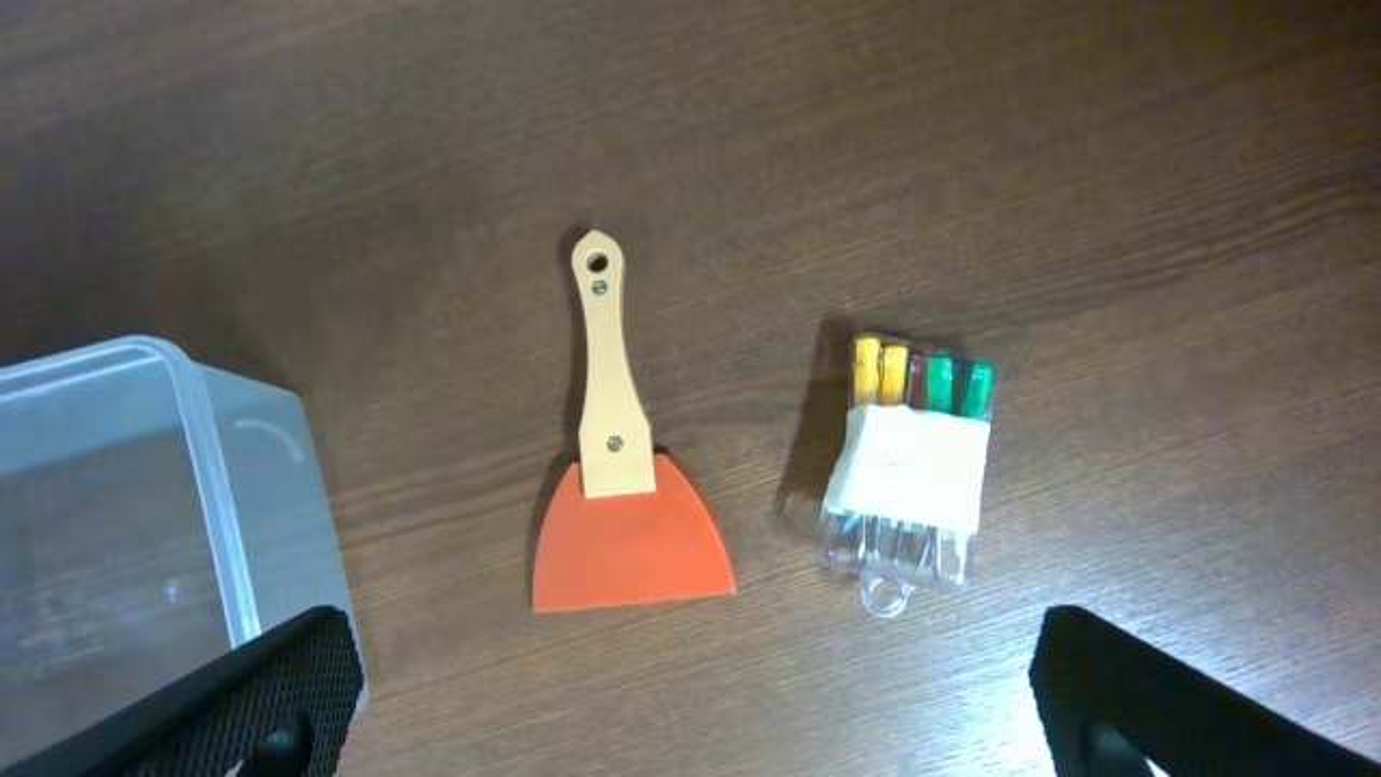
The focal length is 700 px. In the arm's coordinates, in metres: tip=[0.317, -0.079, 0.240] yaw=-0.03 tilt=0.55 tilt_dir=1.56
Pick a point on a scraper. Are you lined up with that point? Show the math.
Scraper: at (616, 497)
Where the gripper would land: (693, 520)
Gap right in the picture ≈ -0.036 m
Gap up in the picture ≈ 0.012 m
Picture right, in the arm's axes = (cos(yaw), sin(yaw)) = (cos(-0.03), sin(-0.03)) = (1.000, -0.030)
Picture up, in the arm's axes = (-sin(yaw), cos(yaw)) = (0.030, 1.000)
Move = gap right × picture right + gap up × picture up = -0.036 × (1.000, -0.030) + 0.012 × (0.030, 1.000) = (-0.036, 0.013) m
Goal = tip + move = (0.317, -0.079) + (-0.036, 0.013) = (0.281, -0.066) m
Distance to move = √((-0.036)² + 0.013²) = 0.038 m
Lined up (within 0.02 m)? 0.038 ≥ 0.02, so no
